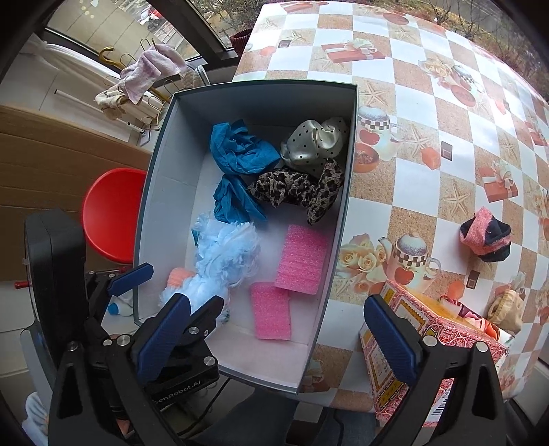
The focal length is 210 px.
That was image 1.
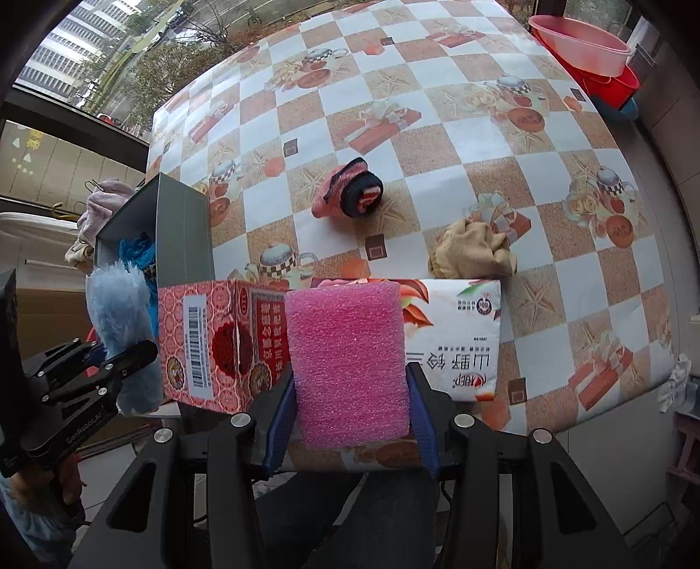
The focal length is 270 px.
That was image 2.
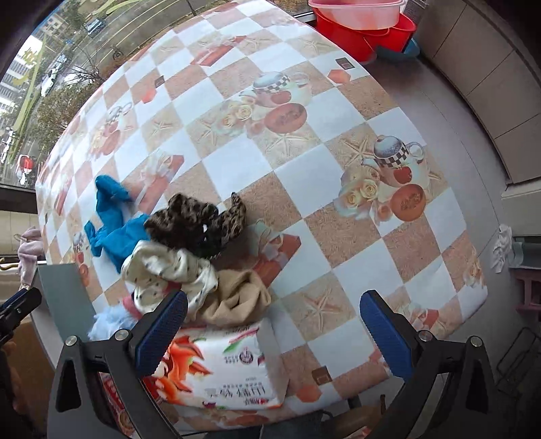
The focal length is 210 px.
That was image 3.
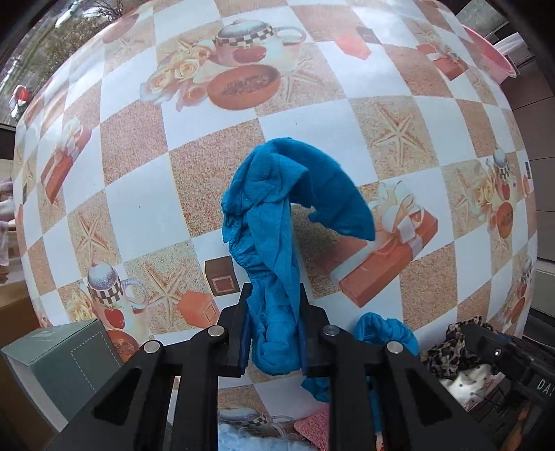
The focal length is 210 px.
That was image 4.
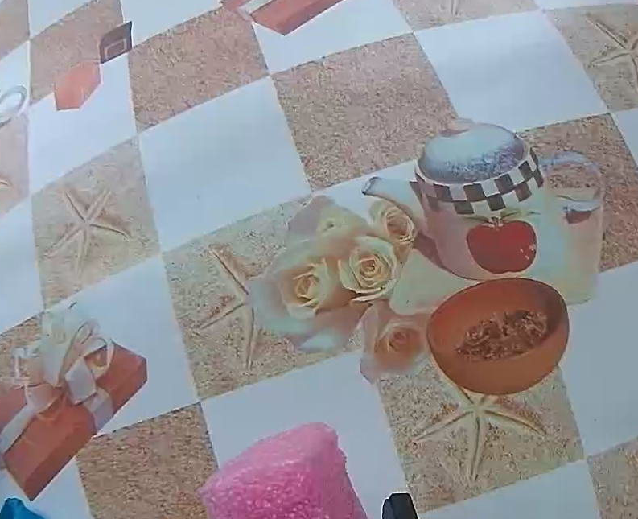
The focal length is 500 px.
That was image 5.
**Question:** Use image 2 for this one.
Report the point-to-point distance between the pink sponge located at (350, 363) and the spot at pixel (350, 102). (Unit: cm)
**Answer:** 33.3 cm

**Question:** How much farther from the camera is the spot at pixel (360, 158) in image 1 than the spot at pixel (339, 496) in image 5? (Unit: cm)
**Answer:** 15.4 cm

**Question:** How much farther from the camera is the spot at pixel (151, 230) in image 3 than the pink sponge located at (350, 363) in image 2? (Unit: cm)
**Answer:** 3.7 cm

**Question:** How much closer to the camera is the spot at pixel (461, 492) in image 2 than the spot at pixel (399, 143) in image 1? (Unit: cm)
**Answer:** 17.2 cm

